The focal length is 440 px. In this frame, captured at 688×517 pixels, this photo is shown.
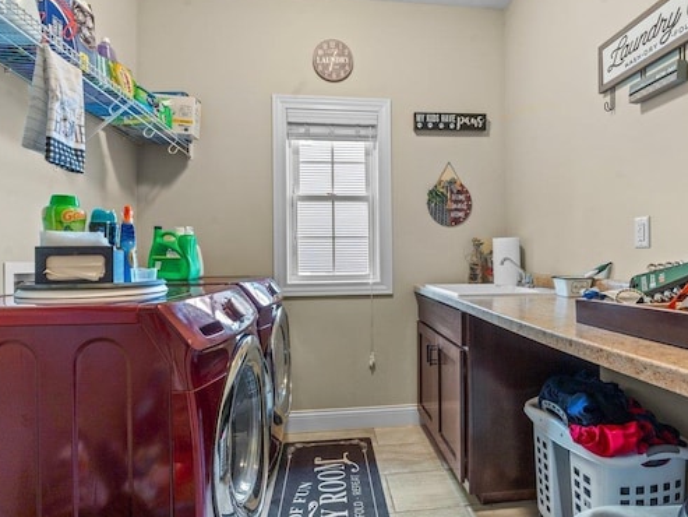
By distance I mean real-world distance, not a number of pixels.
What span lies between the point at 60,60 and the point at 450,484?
2.25 meters

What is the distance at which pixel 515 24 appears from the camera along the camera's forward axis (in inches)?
105

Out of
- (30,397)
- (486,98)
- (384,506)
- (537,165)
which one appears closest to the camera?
(30,397)

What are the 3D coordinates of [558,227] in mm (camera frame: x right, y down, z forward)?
(1144, -166, 2226)

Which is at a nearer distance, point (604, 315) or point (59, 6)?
point (604, 315)

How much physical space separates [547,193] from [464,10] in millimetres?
1414

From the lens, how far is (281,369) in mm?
2202

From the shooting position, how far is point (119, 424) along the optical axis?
0.97 m

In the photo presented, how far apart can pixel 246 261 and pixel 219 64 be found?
1.21 metres

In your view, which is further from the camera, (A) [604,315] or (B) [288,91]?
(B) [288,91]

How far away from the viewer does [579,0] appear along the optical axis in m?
1.99

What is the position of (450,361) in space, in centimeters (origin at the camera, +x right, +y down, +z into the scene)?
(52, 49, 207)

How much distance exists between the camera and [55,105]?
1349 mm

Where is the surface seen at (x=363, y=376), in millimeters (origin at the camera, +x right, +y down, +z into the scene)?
(134, 756, 2801)

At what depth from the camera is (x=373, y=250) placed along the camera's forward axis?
2.83m

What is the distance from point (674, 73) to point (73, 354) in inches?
75.7

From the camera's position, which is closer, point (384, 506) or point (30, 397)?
point (30, 397)

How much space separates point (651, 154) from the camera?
154cm

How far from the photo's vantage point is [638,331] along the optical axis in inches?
37.5

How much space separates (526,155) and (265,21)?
71.0 inches

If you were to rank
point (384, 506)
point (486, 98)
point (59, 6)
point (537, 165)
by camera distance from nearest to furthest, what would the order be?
point (59, 6)
point (384, 506)
point (537, 165)
point (486, 98)

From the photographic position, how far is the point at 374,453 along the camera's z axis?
2.41 meters

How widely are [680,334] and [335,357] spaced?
2.14 metres
